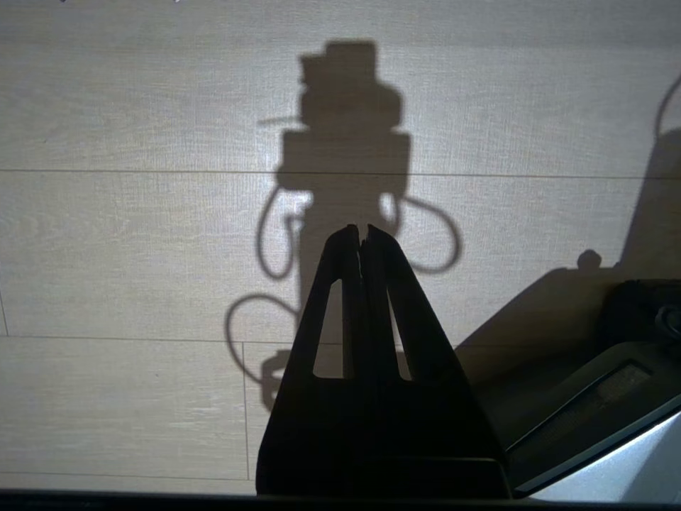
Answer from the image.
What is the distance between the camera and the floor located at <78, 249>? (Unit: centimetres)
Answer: 50.9 cm from the camera.
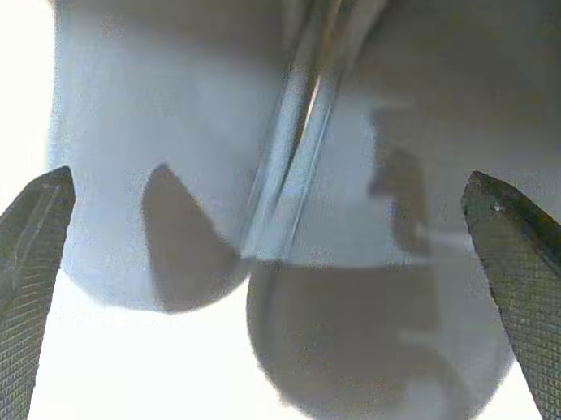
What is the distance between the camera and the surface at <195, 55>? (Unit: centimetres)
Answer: 16.4 cm from the camera.
